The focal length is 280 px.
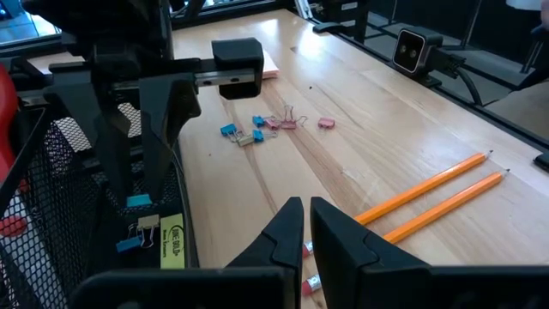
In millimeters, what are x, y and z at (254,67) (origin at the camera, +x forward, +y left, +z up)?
(199, 16, 64)

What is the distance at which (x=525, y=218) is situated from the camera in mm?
191

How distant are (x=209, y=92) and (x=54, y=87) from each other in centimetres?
21.6

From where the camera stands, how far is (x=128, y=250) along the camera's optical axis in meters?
0.194

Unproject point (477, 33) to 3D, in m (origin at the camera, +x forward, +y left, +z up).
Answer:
(2.204, -1.610, 0.989)

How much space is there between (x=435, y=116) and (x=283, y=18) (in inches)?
17.17

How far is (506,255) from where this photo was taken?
0.569ft

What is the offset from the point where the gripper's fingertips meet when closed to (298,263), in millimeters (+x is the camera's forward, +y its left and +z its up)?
(-46, 5, -5)

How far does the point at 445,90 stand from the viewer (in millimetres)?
323

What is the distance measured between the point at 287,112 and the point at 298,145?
0.200ft

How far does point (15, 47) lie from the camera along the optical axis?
1.823 ft

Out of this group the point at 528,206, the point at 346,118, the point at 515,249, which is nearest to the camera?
the point at 515,249

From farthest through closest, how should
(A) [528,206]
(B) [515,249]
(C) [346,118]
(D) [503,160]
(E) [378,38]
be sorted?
1. (E) [378,38]
2. (C) [346,118]
3. (D) [503,160]
4. (A) [528,206]
5. (B) [515,249]

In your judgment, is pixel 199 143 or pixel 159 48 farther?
pixel 199 143

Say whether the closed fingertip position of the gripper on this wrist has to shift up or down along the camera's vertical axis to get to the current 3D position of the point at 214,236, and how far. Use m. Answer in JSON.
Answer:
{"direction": "down", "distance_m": 0.039}

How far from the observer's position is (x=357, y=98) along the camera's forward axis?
1.084 ft

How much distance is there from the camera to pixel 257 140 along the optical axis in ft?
0.923

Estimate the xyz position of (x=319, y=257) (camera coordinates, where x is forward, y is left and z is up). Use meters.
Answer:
(0.089, -0.014, -0.032)

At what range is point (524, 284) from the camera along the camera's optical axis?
35 millimetres

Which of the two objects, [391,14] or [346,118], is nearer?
[346,118]

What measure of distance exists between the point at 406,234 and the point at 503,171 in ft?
0.366

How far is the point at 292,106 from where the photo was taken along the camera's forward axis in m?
0.329

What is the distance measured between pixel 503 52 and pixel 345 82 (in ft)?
7.995

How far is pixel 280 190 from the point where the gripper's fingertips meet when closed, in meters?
0.122

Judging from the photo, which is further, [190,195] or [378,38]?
[378,38]

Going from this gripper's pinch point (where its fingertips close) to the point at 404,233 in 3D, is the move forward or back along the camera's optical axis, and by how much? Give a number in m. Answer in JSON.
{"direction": "forward", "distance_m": 0.079}

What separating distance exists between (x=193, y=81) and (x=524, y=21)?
8.474 ft
